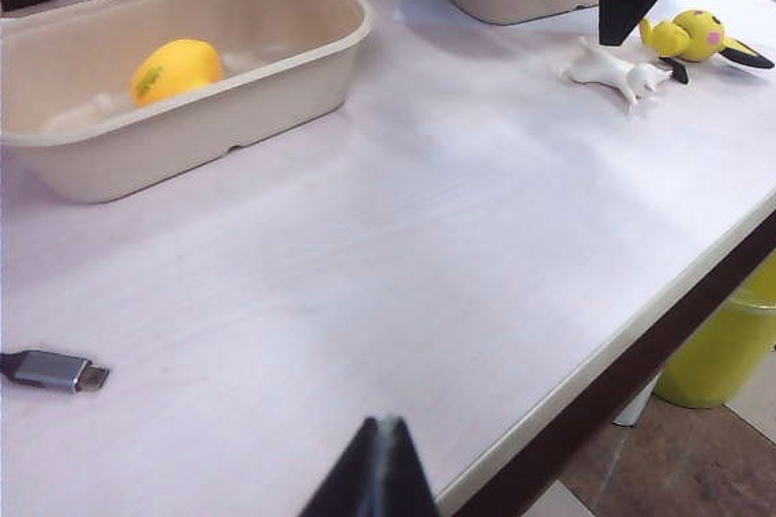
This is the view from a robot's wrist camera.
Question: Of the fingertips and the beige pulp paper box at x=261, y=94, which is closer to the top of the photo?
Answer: The beige pulp paper box at x=261, y=94 is nearer the top of the photo than the fingertips.

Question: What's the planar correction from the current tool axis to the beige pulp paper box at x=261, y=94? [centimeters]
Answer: It's 7.9 cm left and 2.0 cm down in the gripper's frame.

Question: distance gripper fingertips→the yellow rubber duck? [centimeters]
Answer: It's 25.4 cm.

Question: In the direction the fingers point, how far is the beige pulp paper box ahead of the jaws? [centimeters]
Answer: 20.6 cm from the fingertips.

